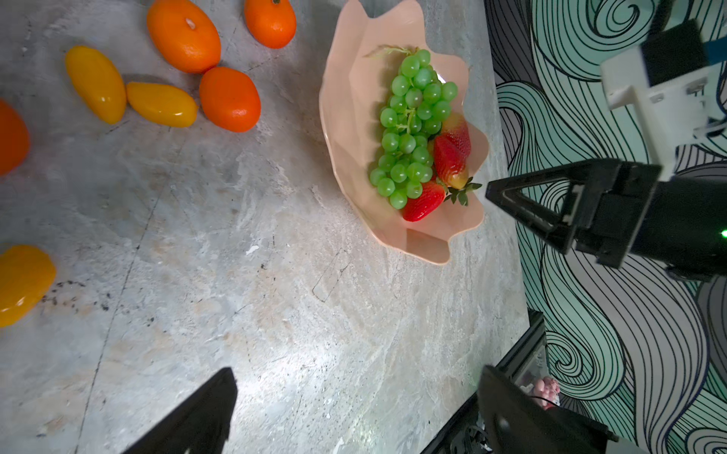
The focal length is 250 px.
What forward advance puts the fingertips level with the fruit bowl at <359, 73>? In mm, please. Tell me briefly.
244 mm or so.
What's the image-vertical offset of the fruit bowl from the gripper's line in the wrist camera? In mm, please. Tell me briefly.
That's 107 mm up, gripper frame.
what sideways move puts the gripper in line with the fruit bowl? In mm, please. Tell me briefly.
From here, 2 mm right.
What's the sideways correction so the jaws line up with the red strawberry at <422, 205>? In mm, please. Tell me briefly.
From here, 71 mm right.
